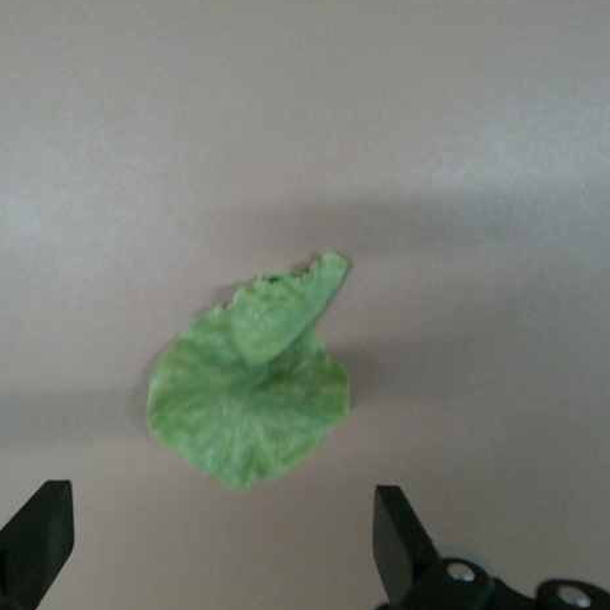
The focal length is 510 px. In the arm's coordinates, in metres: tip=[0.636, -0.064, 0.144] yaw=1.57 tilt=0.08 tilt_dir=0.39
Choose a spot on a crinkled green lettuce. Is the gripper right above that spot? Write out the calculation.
Crinkled green lettuce: pixel (247, 390)
Spot straight below the gripper: (231, 390)
Error right in the picture ≈ 0.009 m
Error up in the picture ≈ 0.000 m
Picture right, in the arm's axes = (cos(yaw), sin(yaw)) = (cos(1.57), sin(1.57)) = (0.001, 1.000)
Picture up, in the arm's axes = (-sin(yaw), cos(yaw)) = (-1.000, 0.001)
Move = error right × picture right + error up × picture up = 0.009 × (0.001, 1.000) + 0.000 × (-1.000, 0.001) = (0.000, 0.009) m
New position = tip + move = (0.636, -0.064) + (0.000, 0.009) = (0.636, -0.055) m
Distance to move = √(0.000² + 0.009²) = 0.009 m
Lined up (within 0.02 m)? 0.009 < 0.02, so yes
